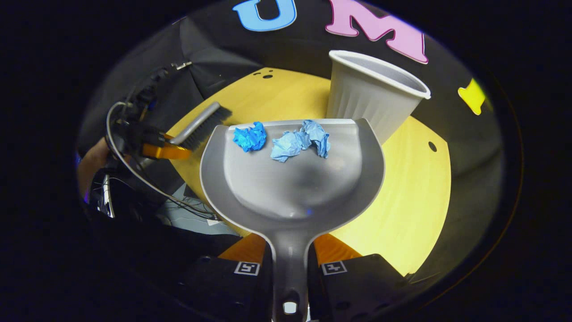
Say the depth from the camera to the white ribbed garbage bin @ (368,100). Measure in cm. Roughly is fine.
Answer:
22 cm.
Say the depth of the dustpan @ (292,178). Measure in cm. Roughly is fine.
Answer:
16 cm.
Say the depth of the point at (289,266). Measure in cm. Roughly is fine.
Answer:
8 cm.
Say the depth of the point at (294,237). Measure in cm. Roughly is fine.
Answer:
11 cm.
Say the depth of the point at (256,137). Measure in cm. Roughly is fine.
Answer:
18 cm.
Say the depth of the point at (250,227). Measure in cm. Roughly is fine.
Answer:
12 cm.
